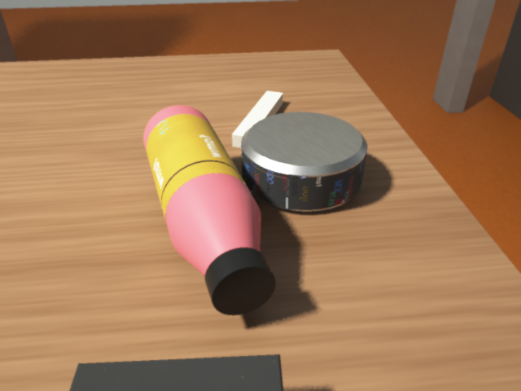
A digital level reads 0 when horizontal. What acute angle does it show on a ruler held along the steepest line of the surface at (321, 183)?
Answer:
About 90°.
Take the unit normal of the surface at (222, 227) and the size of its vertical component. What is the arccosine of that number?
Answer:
About 22°.
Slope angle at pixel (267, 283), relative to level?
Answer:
About 90°.
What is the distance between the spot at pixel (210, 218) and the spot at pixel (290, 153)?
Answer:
About 9 cm.
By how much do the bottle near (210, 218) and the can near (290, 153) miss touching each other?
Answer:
About 1 cm.
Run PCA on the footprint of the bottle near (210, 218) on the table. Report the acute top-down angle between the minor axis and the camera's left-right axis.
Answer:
About 19°.
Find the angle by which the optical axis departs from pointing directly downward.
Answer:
About 54°.
